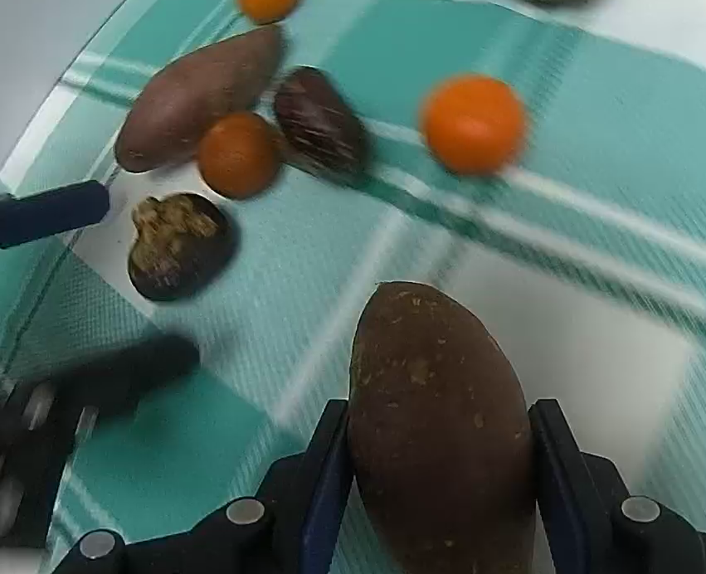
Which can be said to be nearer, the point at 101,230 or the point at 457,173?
the point at 457,173

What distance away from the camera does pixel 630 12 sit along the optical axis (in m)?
0.158

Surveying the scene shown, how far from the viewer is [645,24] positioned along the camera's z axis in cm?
15.4

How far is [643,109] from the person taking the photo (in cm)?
14.2

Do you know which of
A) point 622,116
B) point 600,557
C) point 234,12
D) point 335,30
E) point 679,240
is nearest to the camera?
point 600,557

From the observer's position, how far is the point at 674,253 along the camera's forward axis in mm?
123

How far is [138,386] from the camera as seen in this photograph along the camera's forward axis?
0.123 metres

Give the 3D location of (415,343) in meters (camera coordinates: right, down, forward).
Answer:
(0.012, 0.011, 0.100)

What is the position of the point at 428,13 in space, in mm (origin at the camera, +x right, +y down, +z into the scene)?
(28, -114, 191)

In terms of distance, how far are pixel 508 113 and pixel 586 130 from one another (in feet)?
0.103

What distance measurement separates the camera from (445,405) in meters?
0.094

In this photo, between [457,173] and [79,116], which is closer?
[457,173]

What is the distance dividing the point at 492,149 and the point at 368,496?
99mm

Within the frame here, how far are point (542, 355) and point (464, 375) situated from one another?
42 millimetres

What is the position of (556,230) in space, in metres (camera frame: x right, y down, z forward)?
(0.058, -0.017, 0.139)

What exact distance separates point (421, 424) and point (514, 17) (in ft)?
0.538

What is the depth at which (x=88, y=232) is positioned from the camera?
21.8 centimetres

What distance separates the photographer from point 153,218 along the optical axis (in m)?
0.163

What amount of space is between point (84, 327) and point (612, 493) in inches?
7.91

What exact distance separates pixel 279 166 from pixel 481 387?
11.4 centimetres

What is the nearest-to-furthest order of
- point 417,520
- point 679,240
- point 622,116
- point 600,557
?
point 600,557 → point 417,520 → point 679,240 → point 622,116

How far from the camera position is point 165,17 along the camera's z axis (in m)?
0.273

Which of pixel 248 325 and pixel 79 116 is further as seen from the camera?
pixel 79 116
